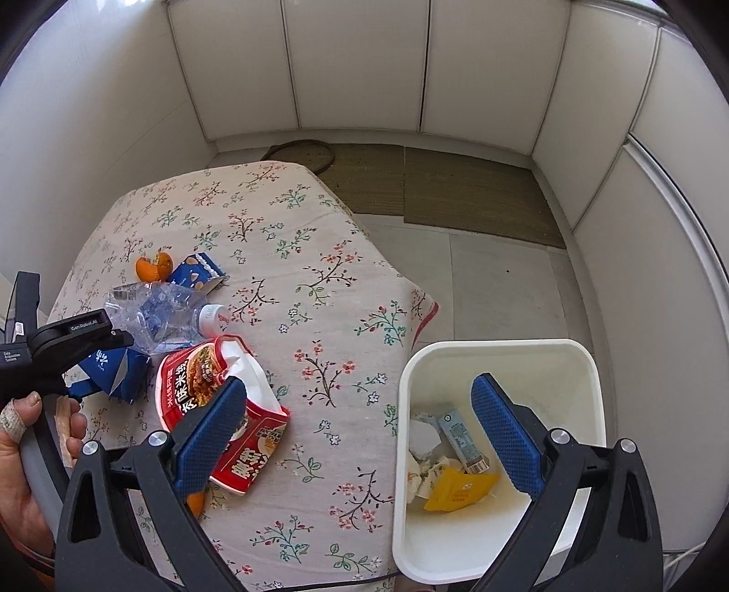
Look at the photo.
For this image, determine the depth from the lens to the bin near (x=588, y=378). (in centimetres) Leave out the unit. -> 21.8
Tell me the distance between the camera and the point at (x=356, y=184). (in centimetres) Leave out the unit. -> 75.8
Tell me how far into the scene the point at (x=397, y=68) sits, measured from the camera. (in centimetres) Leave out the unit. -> 58.8
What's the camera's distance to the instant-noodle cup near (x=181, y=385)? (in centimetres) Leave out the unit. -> 17.9
